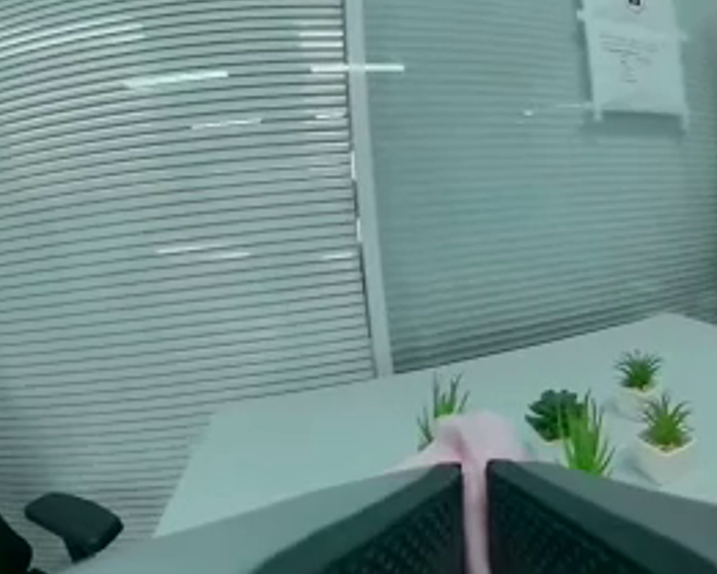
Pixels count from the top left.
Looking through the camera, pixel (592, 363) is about 65 cm away.
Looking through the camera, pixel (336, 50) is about 74 cm away.
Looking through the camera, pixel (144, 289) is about 79 cm away.
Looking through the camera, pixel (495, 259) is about 84 cm away.
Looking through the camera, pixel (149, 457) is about 84 cm away.
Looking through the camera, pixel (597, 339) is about 75 cm away.
